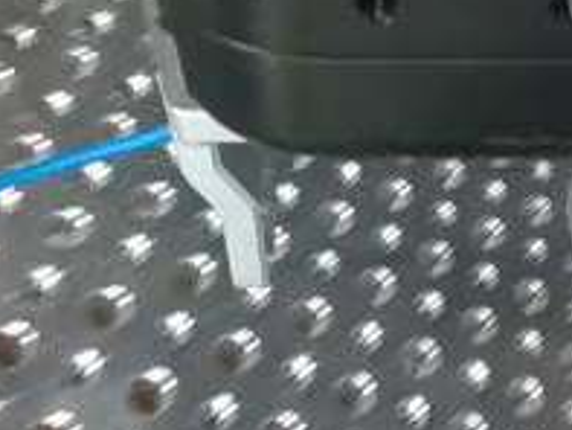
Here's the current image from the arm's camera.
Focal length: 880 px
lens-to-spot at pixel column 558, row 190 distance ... 24.8 cm
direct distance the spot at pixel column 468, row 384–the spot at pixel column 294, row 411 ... 4.5 cm
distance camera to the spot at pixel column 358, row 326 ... 20.3 cm
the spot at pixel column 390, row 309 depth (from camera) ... 20.9 cm
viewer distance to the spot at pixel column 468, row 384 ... 20.5 cm
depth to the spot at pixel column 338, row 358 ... 19.7 cm
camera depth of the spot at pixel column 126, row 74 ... 21.9 cm
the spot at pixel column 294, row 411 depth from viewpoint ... 18.8 cm
